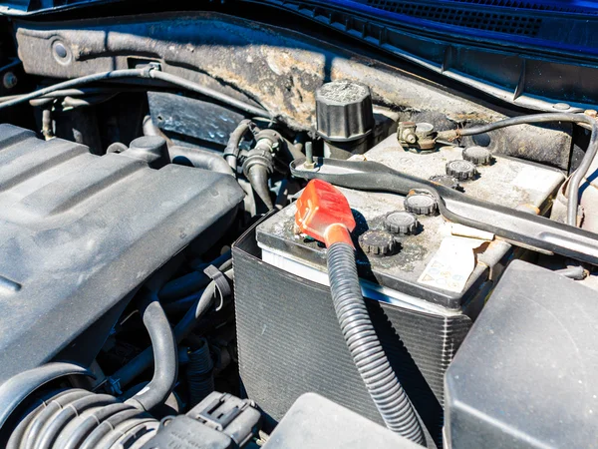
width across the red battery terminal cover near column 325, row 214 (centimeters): 4.3
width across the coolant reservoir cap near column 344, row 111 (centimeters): 5.5
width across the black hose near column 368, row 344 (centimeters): 2.0
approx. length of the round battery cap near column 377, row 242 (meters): 0.028
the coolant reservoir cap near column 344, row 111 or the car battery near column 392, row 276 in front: car battery
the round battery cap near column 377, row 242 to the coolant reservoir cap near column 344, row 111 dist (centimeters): 20.8
